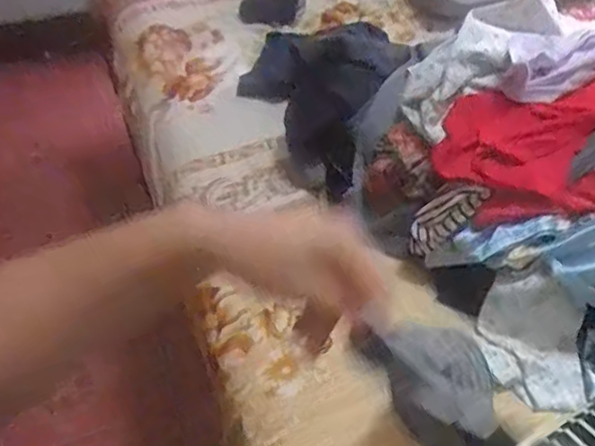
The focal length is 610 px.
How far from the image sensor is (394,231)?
2.536 ft

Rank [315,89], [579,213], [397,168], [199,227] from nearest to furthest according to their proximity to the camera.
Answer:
[199,227], [579,213], [397,168], [315,89]

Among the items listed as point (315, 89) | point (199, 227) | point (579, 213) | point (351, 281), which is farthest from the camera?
point (315, 89)

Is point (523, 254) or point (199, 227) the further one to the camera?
point (523, 254)

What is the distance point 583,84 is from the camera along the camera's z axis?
66.7cm

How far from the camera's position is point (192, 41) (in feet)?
3.80

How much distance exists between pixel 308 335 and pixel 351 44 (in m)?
0.41

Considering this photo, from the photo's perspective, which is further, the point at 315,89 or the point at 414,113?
the point at 315,89

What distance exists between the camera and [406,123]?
0.78 meters

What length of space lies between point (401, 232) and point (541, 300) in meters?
0.19

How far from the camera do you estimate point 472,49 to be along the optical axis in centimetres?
74.5

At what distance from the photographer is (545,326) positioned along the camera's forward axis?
68.7 cm

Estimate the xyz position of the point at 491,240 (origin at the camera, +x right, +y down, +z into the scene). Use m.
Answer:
(0.223, 0.021, 0.680)

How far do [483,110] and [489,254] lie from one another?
0.559ft

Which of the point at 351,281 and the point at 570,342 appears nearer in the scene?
the point at 351,281

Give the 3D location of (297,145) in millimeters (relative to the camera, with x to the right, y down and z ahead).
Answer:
(3, -110, 920)

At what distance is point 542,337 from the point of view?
2.268 ft

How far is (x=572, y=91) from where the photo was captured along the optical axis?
667 mm

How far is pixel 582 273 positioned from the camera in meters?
0.63

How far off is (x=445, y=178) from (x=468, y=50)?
16.7 centimetres

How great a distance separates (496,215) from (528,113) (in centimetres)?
11.9

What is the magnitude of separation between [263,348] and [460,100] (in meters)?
0.38

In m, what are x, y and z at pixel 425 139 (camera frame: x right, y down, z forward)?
(0.161, -0.102, 0.758)
